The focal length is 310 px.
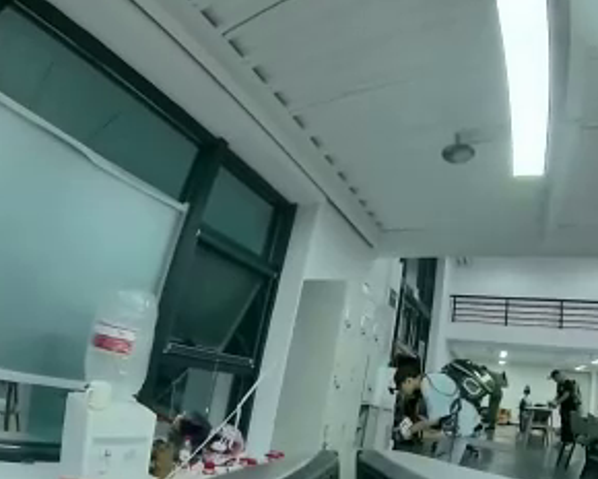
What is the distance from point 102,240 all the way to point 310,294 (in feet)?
4.790

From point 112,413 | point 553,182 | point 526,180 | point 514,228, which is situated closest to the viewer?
point 112,413

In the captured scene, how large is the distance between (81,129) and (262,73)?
1.132m

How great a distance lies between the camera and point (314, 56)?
5.966ft

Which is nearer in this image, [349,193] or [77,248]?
[77,248]

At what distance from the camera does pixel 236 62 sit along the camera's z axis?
1909mm

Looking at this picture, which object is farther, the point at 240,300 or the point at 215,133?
the point at 240,300

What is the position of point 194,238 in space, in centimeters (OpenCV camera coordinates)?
(-66.4, -1.8, 199.4)

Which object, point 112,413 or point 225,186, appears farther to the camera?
point 225,186

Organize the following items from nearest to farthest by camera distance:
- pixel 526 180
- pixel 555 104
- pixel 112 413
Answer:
pixel 112 413
pixel 555 104
pixel 526 180

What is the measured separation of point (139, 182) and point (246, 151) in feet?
2.747

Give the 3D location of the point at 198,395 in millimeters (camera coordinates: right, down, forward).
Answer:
(-860, 1254, 2340)

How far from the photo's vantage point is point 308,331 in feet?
7.342

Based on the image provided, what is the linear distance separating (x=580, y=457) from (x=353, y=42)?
5187mm

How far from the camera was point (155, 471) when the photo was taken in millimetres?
1347

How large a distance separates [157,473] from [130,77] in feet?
7.395

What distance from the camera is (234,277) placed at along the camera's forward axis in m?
2.400

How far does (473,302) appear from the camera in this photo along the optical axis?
17.169 ft

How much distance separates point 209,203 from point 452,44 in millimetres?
1849

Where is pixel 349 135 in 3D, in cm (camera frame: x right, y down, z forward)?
(36.8, -79.6, 235.6)

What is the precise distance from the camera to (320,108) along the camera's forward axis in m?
2.189

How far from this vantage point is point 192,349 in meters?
1.918

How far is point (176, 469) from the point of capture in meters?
1.421
